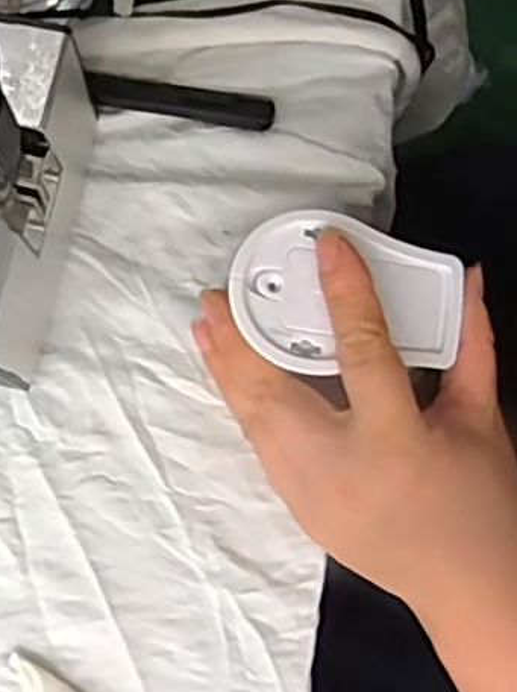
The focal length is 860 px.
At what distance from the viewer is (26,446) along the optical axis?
358 millimetres

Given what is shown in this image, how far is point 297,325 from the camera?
32.3 centimetres

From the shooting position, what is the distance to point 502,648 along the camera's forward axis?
324mm

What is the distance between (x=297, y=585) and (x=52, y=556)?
10.2 centimetres

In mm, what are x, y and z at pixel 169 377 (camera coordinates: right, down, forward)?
(-38, 13, 367)

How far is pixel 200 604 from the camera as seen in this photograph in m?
0.352

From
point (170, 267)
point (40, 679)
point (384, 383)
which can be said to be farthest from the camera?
point (170, 267)

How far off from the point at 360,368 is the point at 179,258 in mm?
110

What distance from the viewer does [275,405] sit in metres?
0.318

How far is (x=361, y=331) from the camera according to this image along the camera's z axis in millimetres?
308

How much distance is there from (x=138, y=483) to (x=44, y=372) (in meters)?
0.062

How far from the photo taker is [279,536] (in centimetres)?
35.9

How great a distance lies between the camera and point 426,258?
0.333 metres

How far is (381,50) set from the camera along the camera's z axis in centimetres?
39.2

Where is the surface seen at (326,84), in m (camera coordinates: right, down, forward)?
(0.031, -0.119, 0.389)

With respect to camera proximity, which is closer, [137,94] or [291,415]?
[291,415]

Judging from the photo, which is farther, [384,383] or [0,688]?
[0,688]

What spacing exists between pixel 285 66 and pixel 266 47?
1.2 cm

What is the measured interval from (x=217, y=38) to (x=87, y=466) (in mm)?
197

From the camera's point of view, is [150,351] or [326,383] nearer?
[326,383]

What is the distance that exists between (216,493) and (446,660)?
113mm

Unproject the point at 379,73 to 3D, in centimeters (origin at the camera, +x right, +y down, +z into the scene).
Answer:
(5.5, -12.5, 39.4)

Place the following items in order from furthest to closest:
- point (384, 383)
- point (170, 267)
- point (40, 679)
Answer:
point (170, 267) → point (40, 679) → point (384, 383)
